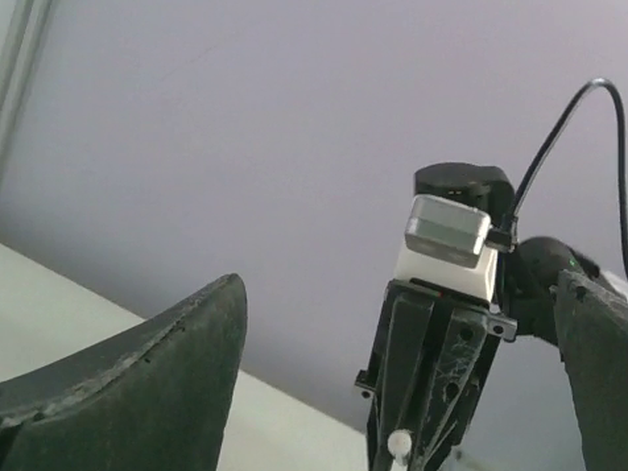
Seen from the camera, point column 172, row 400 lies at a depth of 0.108 m.
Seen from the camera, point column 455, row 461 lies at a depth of 0.852 m.
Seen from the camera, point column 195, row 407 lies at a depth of 0.119 m.
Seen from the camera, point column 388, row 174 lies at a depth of 0.757 m.
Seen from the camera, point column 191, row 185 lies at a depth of 0.824 m.
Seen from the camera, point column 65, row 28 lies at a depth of 0.788 m.
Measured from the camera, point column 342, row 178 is 0.773 m away.
